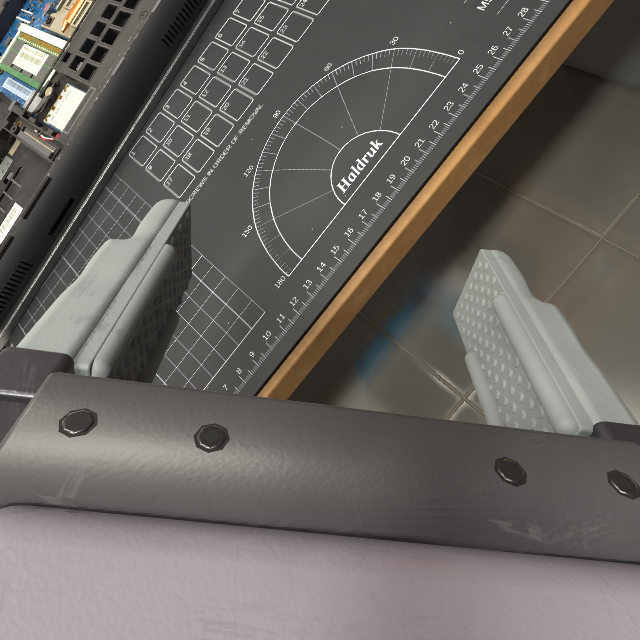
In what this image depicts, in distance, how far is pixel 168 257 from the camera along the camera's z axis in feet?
0.377

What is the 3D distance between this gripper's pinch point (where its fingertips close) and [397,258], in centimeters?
6.3

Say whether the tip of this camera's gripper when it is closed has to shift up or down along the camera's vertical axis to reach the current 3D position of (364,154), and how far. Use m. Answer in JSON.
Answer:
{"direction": "up", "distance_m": 0.057}

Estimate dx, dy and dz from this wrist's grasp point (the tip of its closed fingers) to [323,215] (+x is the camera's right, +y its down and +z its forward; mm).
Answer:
(-3, -29, 55)

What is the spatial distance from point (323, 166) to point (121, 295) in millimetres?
141

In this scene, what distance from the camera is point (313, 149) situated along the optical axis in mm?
216

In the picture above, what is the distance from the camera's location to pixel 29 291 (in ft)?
0.887

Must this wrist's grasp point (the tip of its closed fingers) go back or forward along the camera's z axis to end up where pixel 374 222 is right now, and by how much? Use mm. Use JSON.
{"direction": "forward", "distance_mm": 43}

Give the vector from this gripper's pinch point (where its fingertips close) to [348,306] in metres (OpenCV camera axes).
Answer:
(0.009, 0.014, 0.049)

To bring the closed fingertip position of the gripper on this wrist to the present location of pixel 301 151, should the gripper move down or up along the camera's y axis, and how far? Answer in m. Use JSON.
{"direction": "up", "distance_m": 0.063}

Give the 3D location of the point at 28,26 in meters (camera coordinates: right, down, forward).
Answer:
(-0.206, -0.208, 0.314)

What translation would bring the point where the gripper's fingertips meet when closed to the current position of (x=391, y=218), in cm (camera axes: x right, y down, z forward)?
(2.7, -2.4, 4.1)

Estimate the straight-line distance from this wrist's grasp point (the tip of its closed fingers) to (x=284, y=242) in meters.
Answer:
0.066

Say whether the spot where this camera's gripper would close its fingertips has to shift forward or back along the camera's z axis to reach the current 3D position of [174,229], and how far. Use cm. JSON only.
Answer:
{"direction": "back", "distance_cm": 2.7}

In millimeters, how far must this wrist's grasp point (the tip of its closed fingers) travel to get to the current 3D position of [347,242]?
49

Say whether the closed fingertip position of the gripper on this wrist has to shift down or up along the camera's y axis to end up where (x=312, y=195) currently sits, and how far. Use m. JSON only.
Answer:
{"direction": "up", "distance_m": 0.040}

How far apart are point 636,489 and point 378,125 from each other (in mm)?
184

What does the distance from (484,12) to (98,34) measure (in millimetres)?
232

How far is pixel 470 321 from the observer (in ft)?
0.479

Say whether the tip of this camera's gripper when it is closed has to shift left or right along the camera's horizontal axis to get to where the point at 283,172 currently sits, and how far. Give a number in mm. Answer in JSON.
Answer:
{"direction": "left", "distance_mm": 22}
